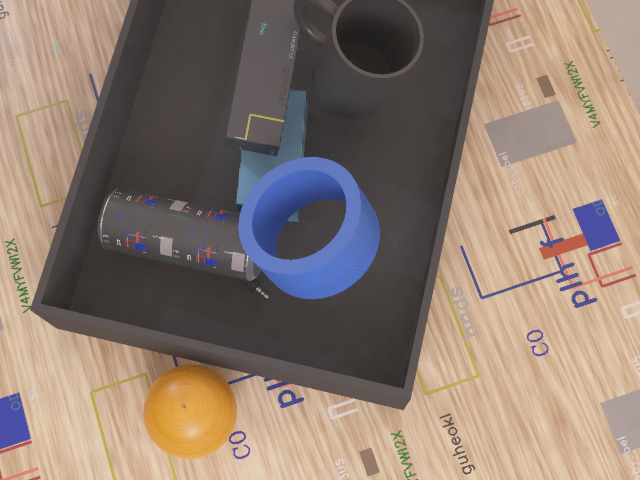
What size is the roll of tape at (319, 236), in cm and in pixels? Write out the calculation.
Physical size ≈ 10.9 cm
Edges: (263, 176), (358, 278)
Size in pixels = √((358 − 263)² + (278 − 176)²) = 139 px
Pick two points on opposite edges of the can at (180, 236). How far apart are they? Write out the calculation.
Physical size ≈ 5.2 cm
Edges: (175, 264), (188, 202)
Size in pixels = √((188 − 175)² + (264 − 202)²) = 63 px
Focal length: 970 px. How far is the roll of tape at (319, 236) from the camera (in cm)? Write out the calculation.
Distance from the camera = focal length × physical size / size in pixels = 970 × 10.9 / 139 = 76.1 cm
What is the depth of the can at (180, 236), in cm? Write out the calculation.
Distance from the camera = focal length × physical size / size in pixels = 970 × 5.2 / 63 = 80.1 cm
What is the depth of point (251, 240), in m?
0.727
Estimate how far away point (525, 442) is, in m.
0.787
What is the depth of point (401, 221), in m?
0.837
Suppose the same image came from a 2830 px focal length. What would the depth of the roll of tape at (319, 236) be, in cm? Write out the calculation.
Distance from the camera = focal length × physical size / size in pixels = 2830 × 10.9 / 139 = 221.9 cm
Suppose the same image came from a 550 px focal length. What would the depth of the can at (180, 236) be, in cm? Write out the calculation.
Distance from the camera = focal length × physical size / size in pixels = 550 × 5.2 / 63 = 45.4 cm
